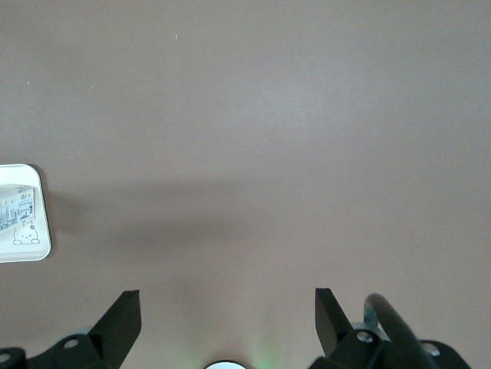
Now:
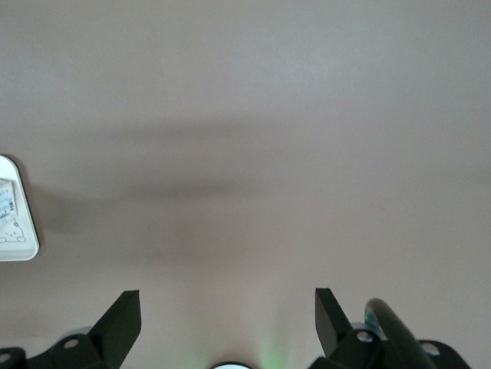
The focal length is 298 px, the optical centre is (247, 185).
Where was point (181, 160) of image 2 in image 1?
[182, 168]
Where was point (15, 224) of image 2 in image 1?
[31, 226]
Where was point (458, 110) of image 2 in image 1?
[408, 125]
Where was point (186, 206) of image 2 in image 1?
[186, 209]
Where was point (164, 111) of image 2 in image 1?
[169, 126]
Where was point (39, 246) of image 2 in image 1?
[51, 247]
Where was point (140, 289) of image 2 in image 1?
[140, 289]
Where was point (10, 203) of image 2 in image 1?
[30, 206]
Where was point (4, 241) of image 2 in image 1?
[20, 243]
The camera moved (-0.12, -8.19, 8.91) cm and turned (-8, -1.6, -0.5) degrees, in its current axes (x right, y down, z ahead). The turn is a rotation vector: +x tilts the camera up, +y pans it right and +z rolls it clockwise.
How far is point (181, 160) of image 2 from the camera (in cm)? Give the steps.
Match in image 1: (182, 168)
Lens distortion: small
Corrected for the turn = (182, 168) rotated by (8, 1.6, 0.5) degrees = (190, 125)
Disparity in y = 125 - 160 = -35 px
Pixels from centre = 125 - 185 = -60 px
Depth = (focal length * move down - pixels from centre * move ahead) / disparity = (298 * (-8.19) - (-60) * 8.91) / (-35) = (-2440.62 - (-534.6)) / (-35) = -1906.02 / (-35) = 54.5 cm
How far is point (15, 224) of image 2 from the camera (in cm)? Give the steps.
Match in image 1: (31, 226)
Lens distortion: small
Corrected for the turn = (31, 226) rotated by (8, 1.6, 0.5) degrees = (45, 182)
Disparity in y = 182 - 224 = -42 px
Pixels from centre = 182 - 185 = -3 px
Depth = (focal length * move down - pixels from centre * move ahead) / disparity = (298 * (-8.19) - (-3) * 8.91) / (-42) = (-2440.62 - (-26.73)) / (-42) = -2413.89 / (-42) = 57.5 cm
